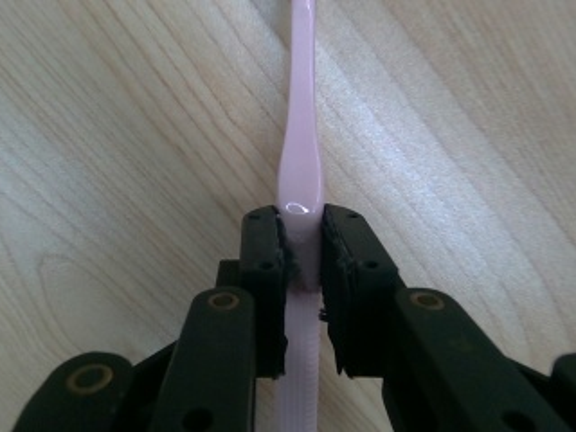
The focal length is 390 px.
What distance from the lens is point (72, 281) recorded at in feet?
0.411

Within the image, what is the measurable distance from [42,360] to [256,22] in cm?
13.2

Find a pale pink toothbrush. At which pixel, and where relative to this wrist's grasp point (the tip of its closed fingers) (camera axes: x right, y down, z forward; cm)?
(297, 135), offset (0.0, -2.6, -1.9)

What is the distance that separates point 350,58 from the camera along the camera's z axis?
0.388 ft

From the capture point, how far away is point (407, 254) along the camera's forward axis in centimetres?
12.7

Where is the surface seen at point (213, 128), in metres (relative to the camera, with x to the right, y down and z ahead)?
(-0.023, -0.027, 0.120)

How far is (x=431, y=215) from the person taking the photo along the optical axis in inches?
4.93

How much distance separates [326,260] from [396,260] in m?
0.045

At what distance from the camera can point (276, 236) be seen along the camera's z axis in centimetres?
8.5

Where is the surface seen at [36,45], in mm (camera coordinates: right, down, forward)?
(-77, -52, 115)

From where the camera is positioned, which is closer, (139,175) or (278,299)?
(278,299)

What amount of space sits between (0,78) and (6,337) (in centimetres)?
8.6

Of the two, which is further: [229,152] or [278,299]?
[229,152]

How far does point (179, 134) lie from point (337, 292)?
0.072m

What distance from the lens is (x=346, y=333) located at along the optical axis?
3.00 inches

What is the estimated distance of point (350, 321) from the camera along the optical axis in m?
0.076

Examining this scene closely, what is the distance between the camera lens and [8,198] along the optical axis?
0.121m
